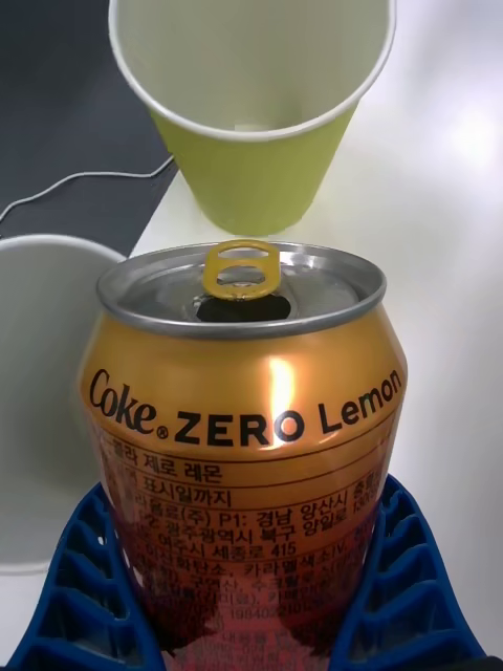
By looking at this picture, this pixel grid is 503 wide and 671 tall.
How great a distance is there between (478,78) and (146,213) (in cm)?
102.3

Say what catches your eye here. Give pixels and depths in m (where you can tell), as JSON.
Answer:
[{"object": "can", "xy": [246, 419]}, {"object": "gray bin", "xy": [43, 419], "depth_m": 0.367}, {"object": "green bin", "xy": [252, 177], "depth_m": 0.340}]

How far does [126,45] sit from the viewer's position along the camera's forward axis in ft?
1.00

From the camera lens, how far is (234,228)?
48.6cm

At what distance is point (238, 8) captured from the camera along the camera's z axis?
0.38 meters

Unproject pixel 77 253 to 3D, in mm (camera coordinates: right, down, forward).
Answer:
(-114, -56, 270)

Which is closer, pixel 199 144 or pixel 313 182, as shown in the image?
pixel 199 144

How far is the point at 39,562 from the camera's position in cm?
23.9

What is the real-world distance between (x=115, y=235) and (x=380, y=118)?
3.259 ft

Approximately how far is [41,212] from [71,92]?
455 millimetres

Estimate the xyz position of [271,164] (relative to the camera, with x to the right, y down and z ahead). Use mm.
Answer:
(17, -135, 318)

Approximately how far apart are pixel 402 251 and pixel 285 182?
0.707 feet

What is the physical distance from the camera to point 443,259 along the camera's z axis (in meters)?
0.51

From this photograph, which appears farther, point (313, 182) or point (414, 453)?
point (414, 453)

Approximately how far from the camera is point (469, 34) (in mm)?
547

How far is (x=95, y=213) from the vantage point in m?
1.33

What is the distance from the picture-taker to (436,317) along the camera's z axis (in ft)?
1.62

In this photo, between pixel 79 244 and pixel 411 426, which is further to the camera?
pixel 411 426
